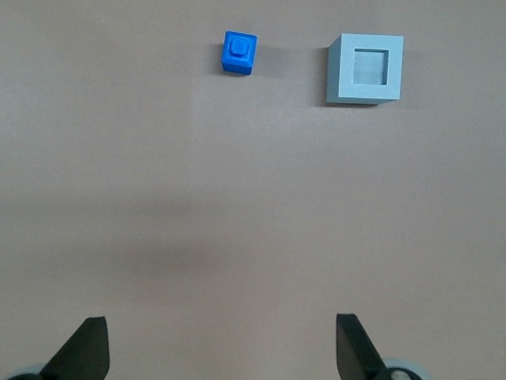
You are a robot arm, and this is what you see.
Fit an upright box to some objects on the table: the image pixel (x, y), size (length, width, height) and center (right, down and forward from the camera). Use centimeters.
1. small blue block: [238, 50], [5.0, 4.8, 6.6], [-2.1, -20.5, 58.3] cm
2. light blue square block: [363, 69], [9.8, 9.7, 7.5], [16.5, -17.8, 58.8] cm

